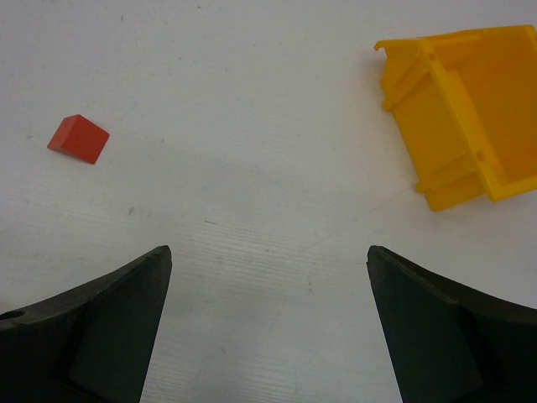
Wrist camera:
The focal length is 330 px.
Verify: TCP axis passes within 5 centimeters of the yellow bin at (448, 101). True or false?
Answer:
false
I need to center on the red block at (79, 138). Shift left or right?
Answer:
left
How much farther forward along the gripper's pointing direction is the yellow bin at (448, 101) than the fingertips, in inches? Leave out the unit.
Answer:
5.3
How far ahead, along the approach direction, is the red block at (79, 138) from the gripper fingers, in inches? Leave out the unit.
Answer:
4.6
